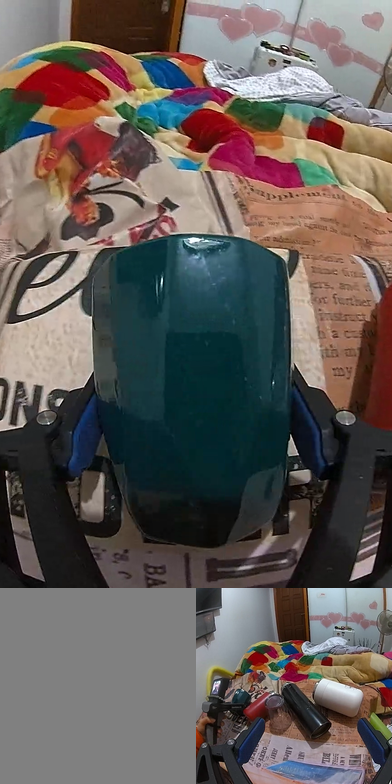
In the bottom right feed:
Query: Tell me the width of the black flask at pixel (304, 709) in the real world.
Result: Roughly 0.057 m
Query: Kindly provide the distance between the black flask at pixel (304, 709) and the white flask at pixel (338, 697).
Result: Roughly 0.094 m
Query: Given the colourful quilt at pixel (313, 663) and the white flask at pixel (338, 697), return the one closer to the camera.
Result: The white flask
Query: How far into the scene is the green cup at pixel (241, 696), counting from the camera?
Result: Roughly 0.339 m
